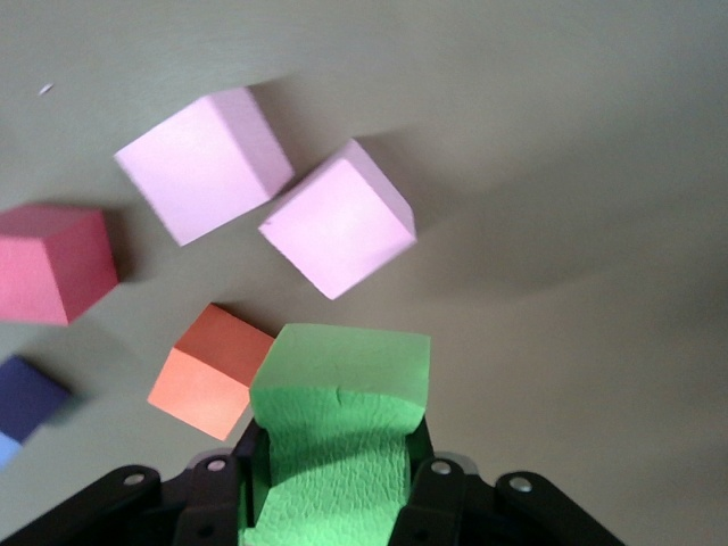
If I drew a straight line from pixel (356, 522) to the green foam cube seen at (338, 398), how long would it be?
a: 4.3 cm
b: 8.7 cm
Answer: a
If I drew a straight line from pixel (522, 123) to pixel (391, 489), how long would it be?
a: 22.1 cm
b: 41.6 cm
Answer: a
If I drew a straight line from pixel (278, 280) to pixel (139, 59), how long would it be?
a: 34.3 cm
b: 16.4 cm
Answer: b
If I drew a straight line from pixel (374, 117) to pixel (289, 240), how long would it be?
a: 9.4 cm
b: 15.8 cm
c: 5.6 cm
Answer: a
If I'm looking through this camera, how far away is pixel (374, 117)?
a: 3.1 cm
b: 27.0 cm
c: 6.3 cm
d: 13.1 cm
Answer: b
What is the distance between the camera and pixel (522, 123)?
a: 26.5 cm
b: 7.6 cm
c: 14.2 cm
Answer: a
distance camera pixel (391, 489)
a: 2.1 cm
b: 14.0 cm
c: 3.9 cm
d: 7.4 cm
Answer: b
